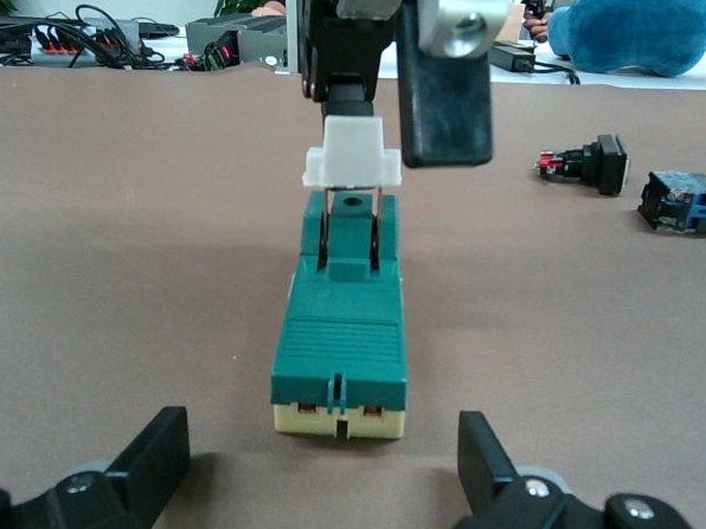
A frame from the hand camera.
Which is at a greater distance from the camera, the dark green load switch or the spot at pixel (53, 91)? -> It's the spot at pixel (53, 91).
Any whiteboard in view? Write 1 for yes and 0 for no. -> 0
